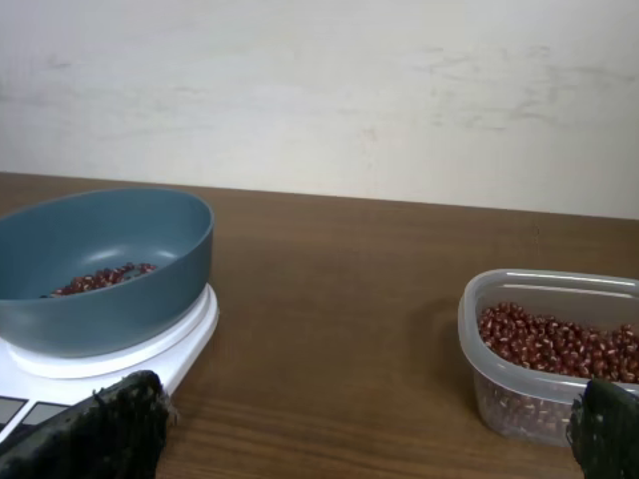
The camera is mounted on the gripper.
How far is it from the fingertips to the scale at pixel (16, 385) (mm)? No need to be exact.
roughly 318 millimetres
How far are the pincers' tips from the bowl at pixel (84, 233) (mm)? No need to be exact.
roughly 379 millimetres
